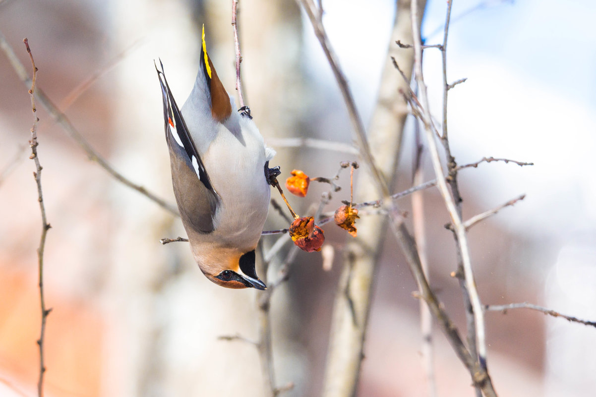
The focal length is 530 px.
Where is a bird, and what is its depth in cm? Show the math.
Position in the image: (217, 177)
Opposite edges: (203, 25), (239, 288)
Span in the image = sqrt((239 - 203)**2 + (288 - 25)**2) = 265 px
Physical span ~ 18.0 cm
Depth = focal length * physical span / span in the image = 530 * 18.0 / 265 = 36.0 cm
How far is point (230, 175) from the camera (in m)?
0.347
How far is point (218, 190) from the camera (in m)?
0.350
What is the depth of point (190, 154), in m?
0.365
